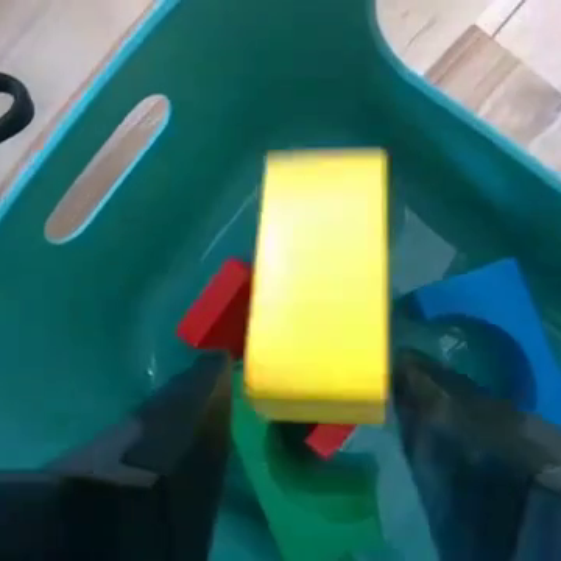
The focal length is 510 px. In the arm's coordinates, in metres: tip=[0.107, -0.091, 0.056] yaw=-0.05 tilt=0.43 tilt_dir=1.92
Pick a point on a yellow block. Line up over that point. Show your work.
Yellow block: at (318, 281)
Going straight down, the gripper lands at: (317, 373)
Offset right in the picture: about 0.000 m
Offset up in the picture: about 0.020 m
Picture right, in the arm's axes = (cos(yaw), sin(yaw)) = (cos(-0.05), sin(-0.05)) = (0.999, -0.050)
Picture up, in the arm's axes = (-sin(yaw), cos(yaw)) = (0.050, 0.999)
Move = offset right * picture right + offset up * picture up = 0.000 * (0.999, -0.050) + 0.020 * (0.050, 0.999) = (0.001, 0.020) m
Goal = tip + move = (0.107, -0.091) + (0.001, 0.020) = (0.108, -0.071) m
Distance to move = sqrt(0.001^2 + 0.020^2) = 0.02002 m
Lined up before the move (within 0.02 m)? 0.02002 >= 0.02, so no
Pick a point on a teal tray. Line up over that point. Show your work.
Teal tray: at (502, 203)
Going straight down, the gripper lands at: (317, 373)
Offset right in the picture: about 0.050 m
Offset up in the picture: about 0.044 m
Picture right, in the arm's axes = (cos(yaw), sin(yaw)) = (cos(-0.05), sin(-0.05)) = (0.999, -0.050)
Picture up, in the arm's axes = (-sin(yaw), cos(yaw)) = (0.050, 0.999)
Move = offset right * picture right + offset up * picture up = 0.050 * (0.999, -0.050) + 0.044 * (0.050, 0.999) = (0.052, 0.041) m
Goal = tip + move = (0.107, -0.091) + (0.052, 0.041) = (0.159, -0.050) m
Distance to move = sqrt(0.052^2 + 0.041^2) = 0.066 m
Lined up before the move (within 0.02 m)? 0.066 >= 0.02, so no
